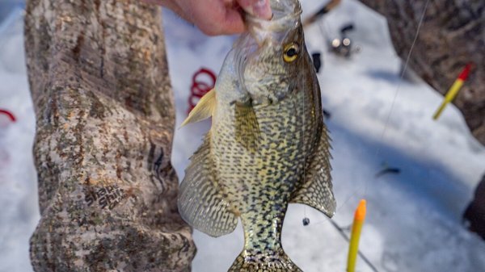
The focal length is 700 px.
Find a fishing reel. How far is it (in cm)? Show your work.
Position in the image: (344, 43)
Endpoints: (342, 56), (348, 23)
Size in pixels = sqrt((348 - 342)**2 + (56 - 23)**2) = 34 px
Actual size ~ 6.5 cm
Distance = focal length * actual size / size in pixels = 700 * 6.5 / 34 = 133.8 cm
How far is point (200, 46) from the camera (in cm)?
129.8
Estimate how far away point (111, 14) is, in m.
0.910
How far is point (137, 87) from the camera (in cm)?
91.0
